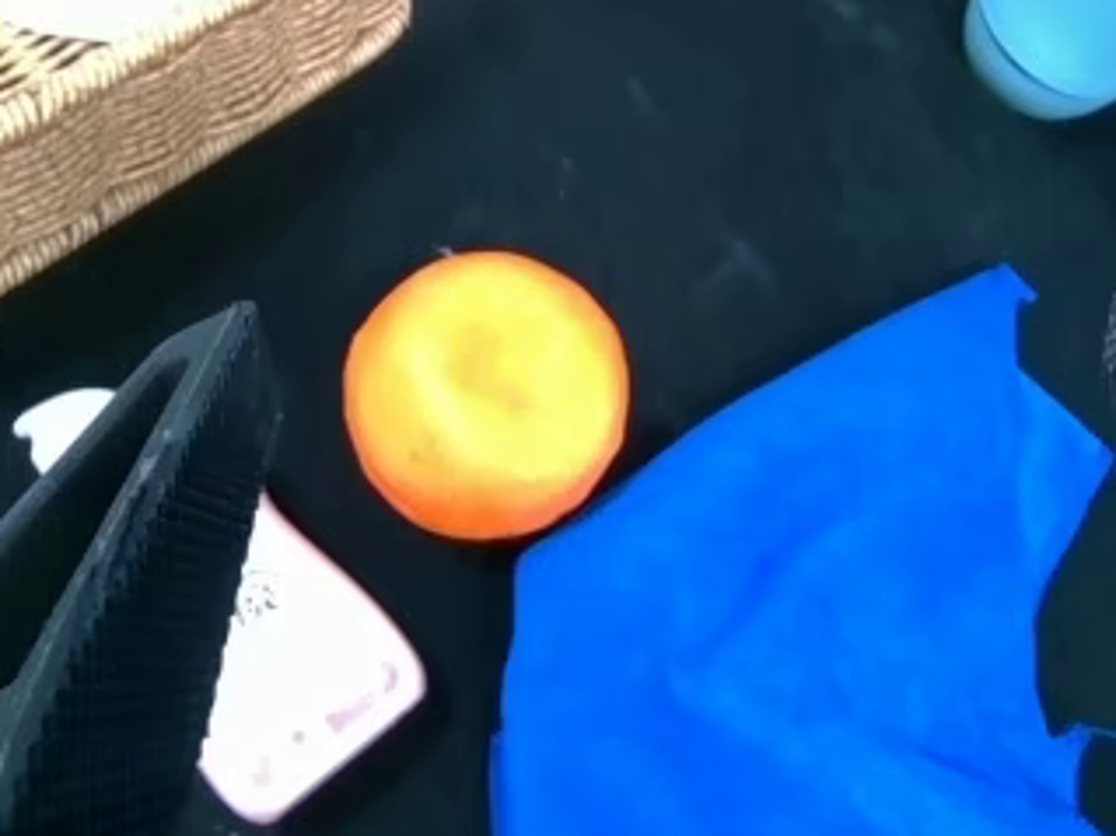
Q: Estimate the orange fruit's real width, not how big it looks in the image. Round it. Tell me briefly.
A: I'd say 7 centimeters.
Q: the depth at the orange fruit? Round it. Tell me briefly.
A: Estimated at 28 centimeters.
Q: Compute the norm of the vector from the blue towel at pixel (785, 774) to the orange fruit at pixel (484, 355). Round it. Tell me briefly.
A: About 13 centimeters apart.
